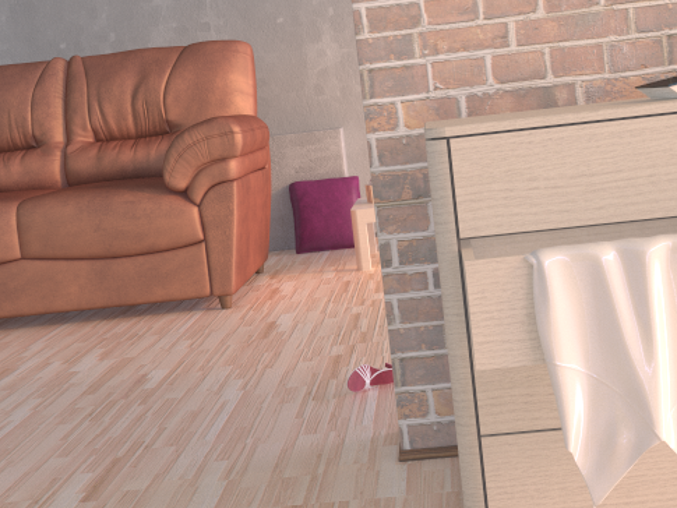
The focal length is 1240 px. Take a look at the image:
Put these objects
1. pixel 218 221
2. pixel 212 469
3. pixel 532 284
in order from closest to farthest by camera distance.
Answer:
1. pixel 532 284
2. pixel 212 469
3. pixel 218 221

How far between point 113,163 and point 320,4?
5.00ft

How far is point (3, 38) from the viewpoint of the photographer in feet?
19.4

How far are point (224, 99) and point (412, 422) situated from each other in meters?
2.79

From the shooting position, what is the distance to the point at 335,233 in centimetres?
554

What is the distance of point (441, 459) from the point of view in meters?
2.26

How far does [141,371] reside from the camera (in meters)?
3.35

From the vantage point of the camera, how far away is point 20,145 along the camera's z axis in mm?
4930

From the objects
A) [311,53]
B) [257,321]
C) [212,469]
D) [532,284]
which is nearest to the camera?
[532,284]

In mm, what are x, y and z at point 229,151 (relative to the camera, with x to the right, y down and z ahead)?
(-365, -345, 4146)

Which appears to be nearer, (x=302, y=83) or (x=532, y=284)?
(x=532, y=284)

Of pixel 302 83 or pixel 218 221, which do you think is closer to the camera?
pixel 218 221

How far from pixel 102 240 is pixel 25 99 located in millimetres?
1011

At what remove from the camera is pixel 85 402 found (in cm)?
306

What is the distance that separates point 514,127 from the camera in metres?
1.73

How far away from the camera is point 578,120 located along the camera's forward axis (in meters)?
1.73

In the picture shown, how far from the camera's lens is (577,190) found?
174 cm

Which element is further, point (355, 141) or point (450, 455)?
point (355, 141)

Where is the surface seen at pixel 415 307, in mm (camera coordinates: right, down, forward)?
(139, 97, 2240)

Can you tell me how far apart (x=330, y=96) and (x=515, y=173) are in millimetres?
4152

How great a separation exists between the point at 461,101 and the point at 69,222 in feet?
7.62

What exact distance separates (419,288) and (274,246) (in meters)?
3.57

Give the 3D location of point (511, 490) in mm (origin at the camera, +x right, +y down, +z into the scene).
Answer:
(250, 342, 1803)
